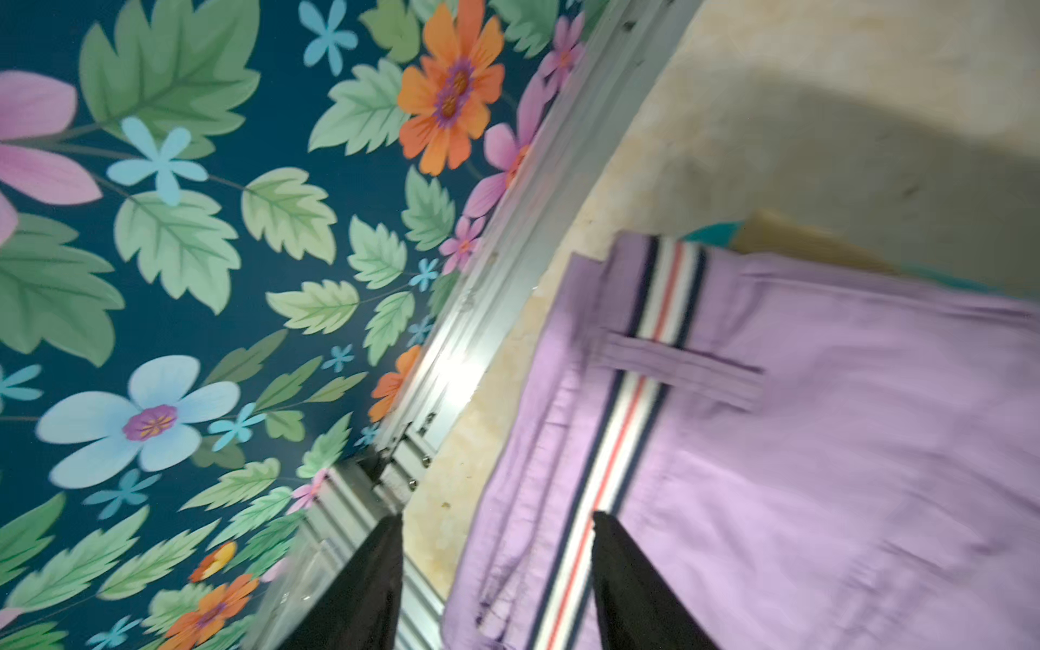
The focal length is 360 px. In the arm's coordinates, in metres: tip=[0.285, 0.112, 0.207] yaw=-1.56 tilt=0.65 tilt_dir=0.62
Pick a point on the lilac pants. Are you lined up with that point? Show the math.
Lilac pants: pixel (816, 450)
Going straight down, the gripper lands at: (569, 458)
Gap right in the picture ≈ 0.086 m
Gap up in the picture ≈ 0.011 m
Picture right, in the arm's axes = (cos(yaw), sin(yaw)) = (cos(-1.56), sin(-1.56)) = (0.011, -1.000)
Picture up, in the arm's axes = (-sin(yaw), cos(yaw)) = (1.000, 0.011)
Move = gap right × picture right + gap up × picture up = 0.086 × (0.011, -1.000) + 0.011 × (1.000, 0.011) = (0.012, -0.086) m
Target = tip + move = (0.285, 0.112) + (0.012, -0.086) = (0.297, 0.026) m
Distance to move = √(0.012² + (-0.086)²) = 0.087 m
Lined up (within 0.02 m)? 0.087 ≥ 0.02, so no
